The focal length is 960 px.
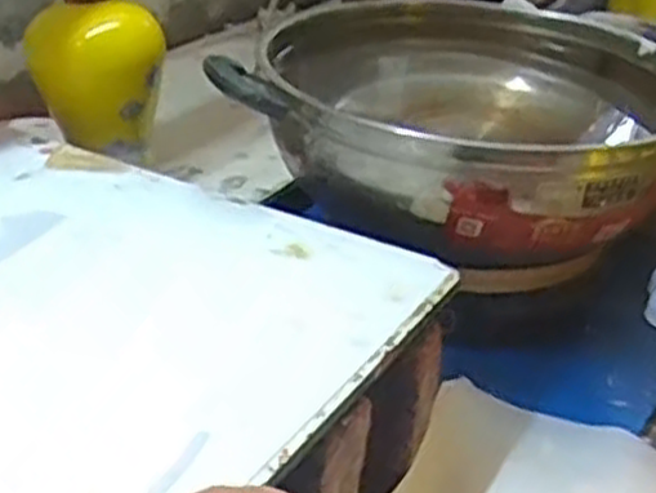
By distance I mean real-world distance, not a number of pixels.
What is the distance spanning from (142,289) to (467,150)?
20.9 centimetres

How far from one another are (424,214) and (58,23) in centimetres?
32.9

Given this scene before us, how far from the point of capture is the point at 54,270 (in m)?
0.57

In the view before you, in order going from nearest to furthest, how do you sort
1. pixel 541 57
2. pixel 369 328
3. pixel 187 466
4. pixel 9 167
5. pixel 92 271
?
1. pixel 187 466
2. pixel 369 328
3. pixel 92 271
4. pixel 9 167
5. pixel 541 57

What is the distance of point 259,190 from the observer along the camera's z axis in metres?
0.87

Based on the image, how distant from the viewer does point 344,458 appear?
0.48 metres

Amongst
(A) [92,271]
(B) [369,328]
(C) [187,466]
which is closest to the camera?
(C) [187,466]

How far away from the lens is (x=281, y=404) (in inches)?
18.36

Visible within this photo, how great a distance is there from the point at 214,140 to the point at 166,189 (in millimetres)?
320

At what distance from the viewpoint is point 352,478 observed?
0.50 metres

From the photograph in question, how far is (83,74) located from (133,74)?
0.04 metres

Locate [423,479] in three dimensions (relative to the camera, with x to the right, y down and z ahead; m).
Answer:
(0.062, 0.150, 0.614)

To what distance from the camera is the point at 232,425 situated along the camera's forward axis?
45.1cm

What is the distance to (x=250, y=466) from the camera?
0.43 meters

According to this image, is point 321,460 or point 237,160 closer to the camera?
point 321,460

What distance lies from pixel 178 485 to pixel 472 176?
0.27 m

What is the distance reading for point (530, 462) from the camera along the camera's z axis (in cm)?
61.3

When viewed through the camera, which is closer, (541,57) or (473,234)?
(473,234)

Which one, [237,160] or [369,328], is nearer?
[369,328]

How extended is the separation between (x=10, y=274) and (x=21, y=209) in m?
0.08

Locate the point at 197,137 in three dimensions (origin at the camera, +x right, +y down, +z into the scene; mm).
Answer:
(-130, -110, 979)

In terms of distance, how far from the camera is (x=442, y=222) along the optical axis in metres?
0.61

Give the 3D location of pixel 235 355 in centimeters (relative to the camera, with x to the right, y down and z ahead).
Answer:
(-4.8, 5.7, 50.4)
